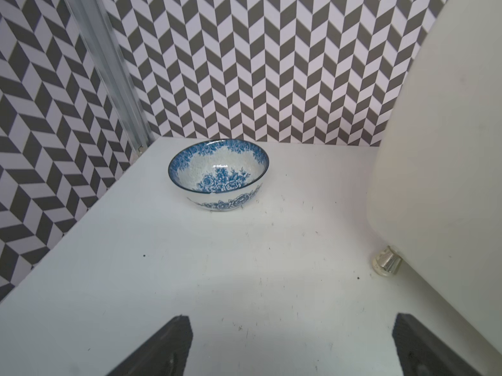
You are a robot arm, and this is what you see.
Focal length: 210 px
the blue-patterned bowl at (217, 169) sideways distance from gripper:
left 9.1 cm
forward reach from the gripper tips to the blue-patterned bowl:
23.6 cm
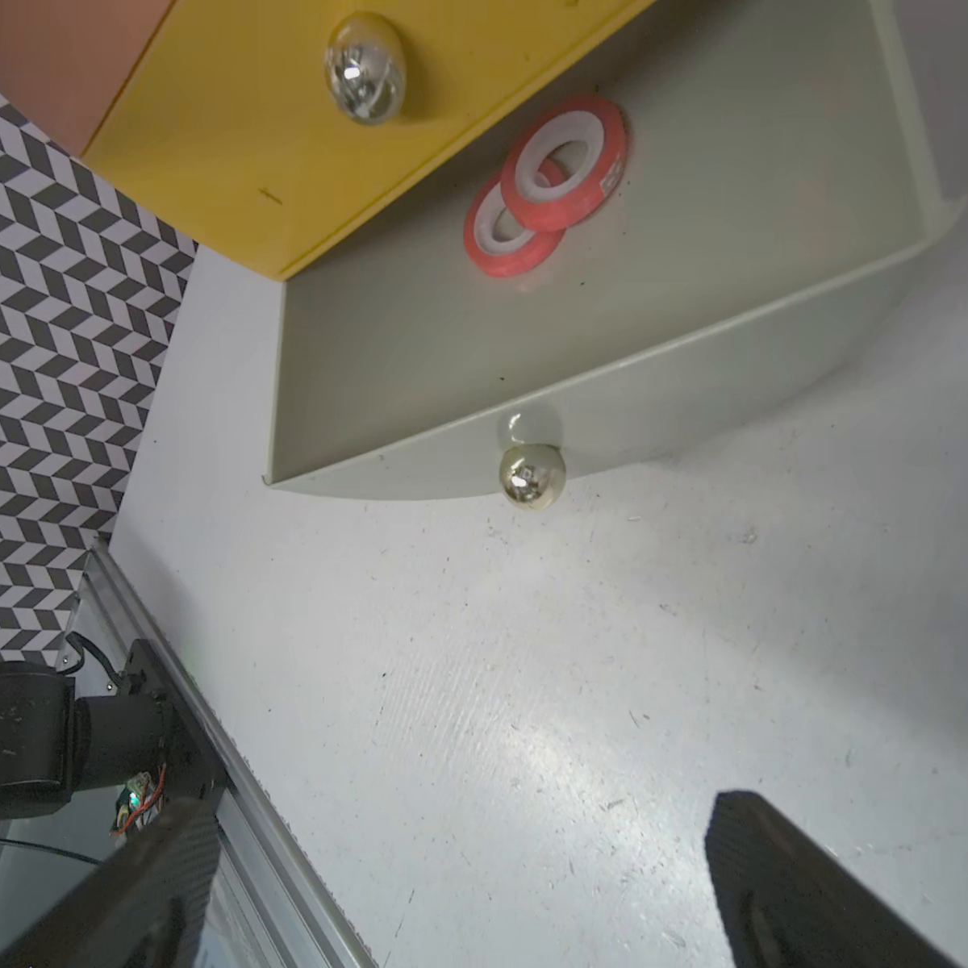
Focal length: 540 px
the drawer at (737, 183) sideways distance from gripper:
right 9.6 cm
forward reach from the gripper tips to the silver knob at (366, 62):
9.9 cm
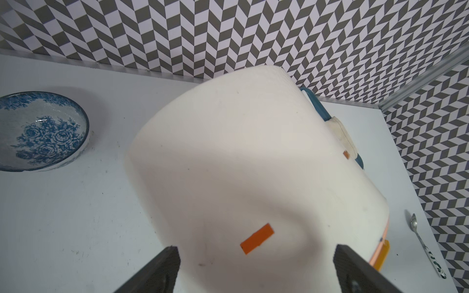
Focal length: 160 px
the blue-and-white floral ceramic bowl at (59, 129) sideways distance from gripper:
left 31.7 cm
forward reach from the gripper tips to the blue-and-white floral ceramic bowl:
20.4 cm
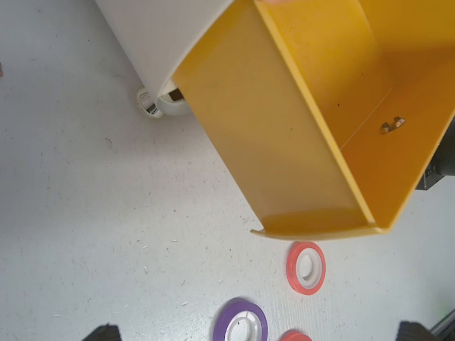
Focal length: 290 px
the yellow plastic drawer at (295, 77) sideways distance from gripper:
right 1.8 cm
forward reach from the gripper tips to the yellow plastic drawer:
3.7 cm
